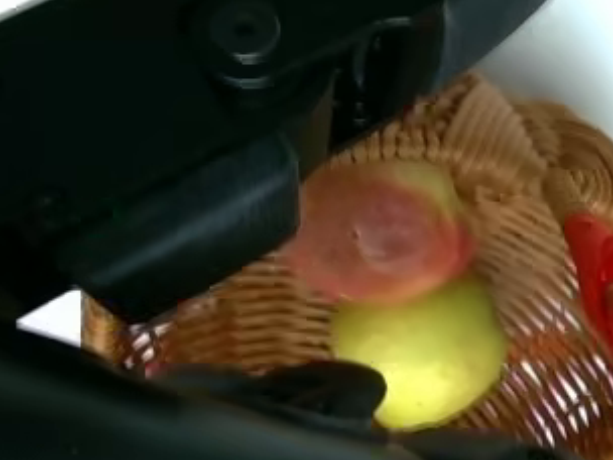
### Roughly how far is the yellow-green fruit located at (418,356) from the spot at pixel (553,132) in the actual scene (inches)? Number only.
3.0

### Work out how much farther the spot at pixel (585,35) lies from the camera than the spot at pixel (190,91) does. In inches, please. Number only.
7.2

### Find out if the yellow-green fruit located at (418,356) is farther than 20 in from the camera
No.

